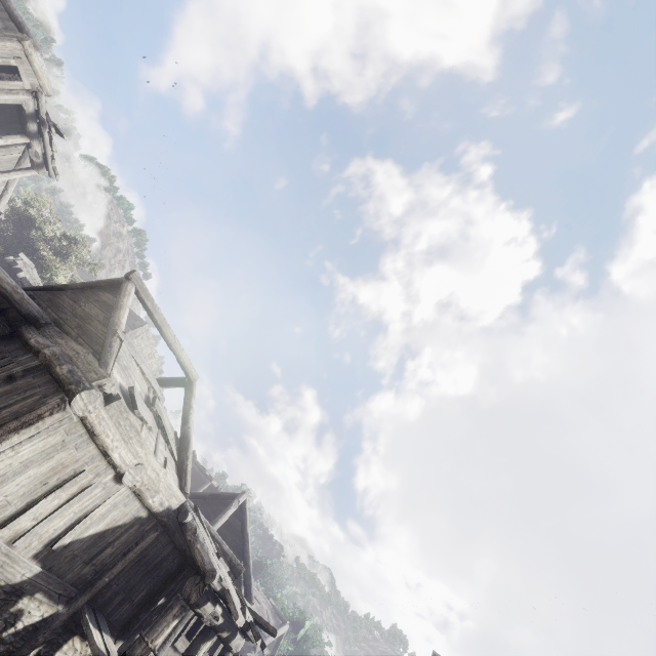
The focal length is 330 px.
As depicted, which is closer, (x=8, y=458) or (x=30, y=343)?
(x=8, y=458)

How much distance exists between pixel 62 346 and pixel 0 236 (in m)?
25.0

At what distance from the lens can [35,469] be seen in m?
6.52

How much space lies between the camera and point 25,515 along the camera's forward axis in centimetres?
648

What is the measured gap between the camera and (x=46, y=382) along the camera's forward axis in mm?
7180

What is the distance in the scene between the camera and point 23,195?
27031 mm

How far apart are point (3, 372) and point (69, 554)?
4.43m

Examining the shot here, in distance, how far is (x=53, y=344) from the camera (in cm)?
843

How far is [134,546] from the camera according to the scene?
884cm

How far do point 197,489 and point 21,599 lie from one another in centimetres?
3078

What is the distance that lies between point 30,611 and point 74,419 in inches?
182

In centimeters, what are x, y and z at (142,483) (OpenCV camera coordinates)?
(-476, 399, 844)

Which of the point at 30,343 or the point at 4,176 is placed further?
the point at 4,176

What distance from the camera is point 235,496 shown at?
1911 cm

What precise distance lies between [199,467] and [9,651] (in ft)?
94.6

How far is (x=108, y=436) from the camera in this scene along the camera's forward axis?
7.36 meters

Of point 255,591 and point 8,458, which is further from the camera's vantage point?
point 255,591

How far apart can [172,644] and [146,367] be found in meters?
10.00

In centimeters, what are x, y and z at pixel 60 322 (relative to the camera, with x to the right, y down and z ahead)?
(-795, -17, 977)

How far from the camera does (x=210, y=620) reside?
8898 millimetres

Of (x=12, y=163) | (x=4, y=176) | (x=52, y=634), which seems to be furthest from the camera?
(x=12, y=163)

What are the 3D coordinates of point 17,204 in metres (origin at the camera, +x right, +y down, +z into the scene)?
(-23.69, -9.44, 25.06)

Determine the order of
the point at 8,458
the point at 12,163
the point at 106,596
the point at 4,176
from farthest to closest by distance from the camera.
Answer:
the point at 12,163, the point at 4,176, the point at 106,596, the point at 8,458
